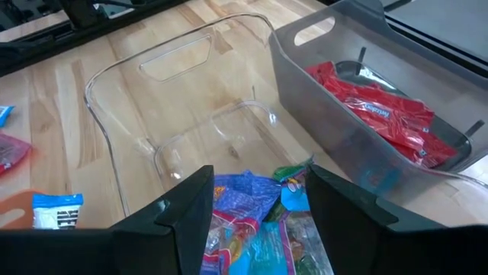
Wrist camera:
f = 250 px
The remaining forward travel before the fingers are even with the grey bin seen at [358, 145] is 3 inches.
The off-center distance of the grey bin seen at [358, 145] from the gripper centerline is 3 inches to the right.
